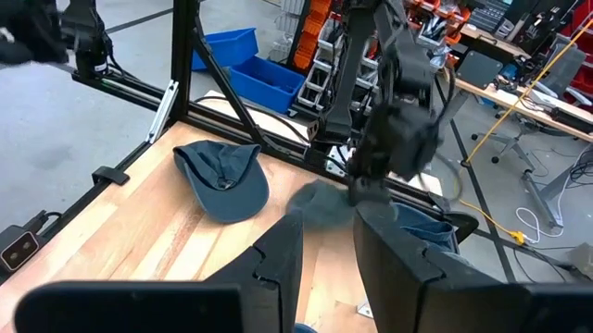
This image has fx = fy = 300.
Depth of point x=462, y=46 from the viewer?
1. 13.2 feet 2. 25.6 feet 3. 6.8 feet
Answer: 3
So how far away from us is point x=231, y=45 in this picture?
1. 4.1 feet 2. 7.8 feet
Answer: 2
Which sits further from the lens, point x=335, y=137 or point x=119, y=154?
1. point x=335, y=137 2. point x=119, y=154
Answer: 2
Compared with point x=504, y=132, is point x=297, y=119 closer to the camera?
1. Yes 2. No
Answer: 1
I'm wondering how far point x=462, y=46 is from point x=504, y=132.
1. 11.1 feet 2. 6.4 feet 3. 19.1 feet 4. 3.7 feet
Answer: 2
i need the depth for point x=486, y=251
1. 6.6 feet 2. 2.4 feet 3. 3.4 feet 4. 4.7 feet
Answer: 1
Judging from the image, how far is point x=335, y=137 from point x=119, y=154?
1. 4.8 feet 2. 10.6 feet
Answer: 1
